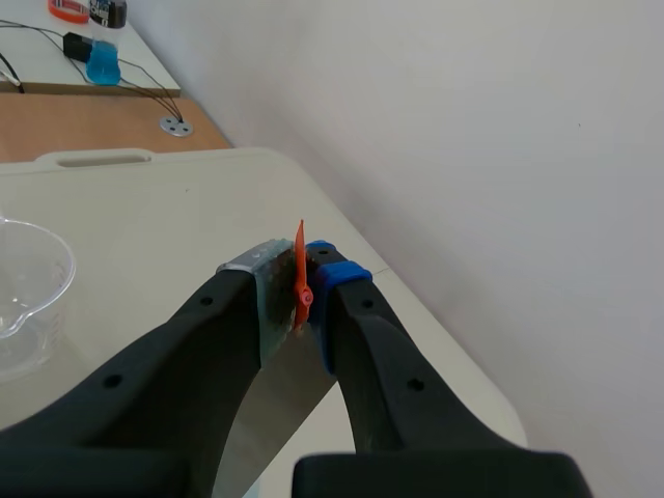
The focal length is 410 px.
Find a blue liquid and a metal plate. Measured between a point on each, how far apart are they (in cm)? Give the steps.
Blue liquid: pixel (102, 67), depth ≈ 89.3 cm
Metal plate: pixel (169, 123), depth ≈ 93.6 cm
Offset in the image plane ≈ 17.6 cm
Depth offset = 93.6 − 89.3 = 4.3 cm
Straight-line distance = √(offset in the image plane² + depth offset²) = √(17.6² + 4.3²) = 18.1 cm
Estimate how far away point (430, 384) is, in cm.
6.6
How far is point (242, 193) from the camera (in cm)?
54.2
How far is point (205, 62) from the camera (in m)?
0.961
